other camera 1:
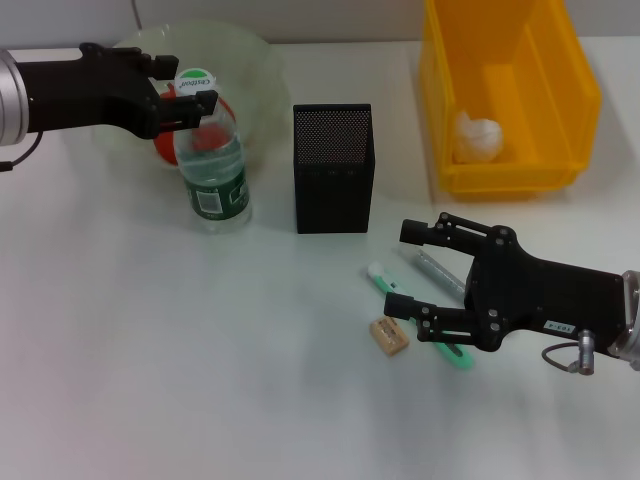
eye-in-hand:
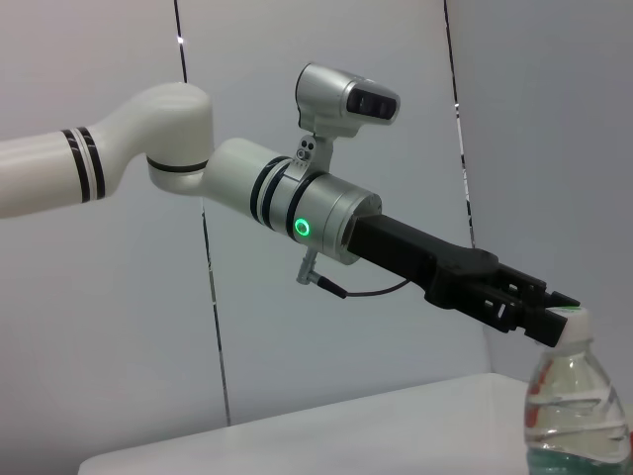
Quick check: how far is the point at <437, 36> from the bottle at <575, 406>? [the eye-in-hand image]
27.6 in
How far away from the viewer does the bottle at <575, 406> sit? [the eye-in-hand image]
13.8 in
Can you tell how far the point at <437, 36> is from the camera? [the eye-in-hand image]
36.3 in
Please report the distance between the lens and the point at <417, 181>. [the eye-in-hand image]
35.9 in
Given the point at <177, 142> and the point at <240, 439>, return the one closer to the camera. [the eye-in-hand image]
The point at <177, 142>
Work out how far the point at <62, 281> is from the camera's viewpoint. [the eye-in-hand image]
30.7 in
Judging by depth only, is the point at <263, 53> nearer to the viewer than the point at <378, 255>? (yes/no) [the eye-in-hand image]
No
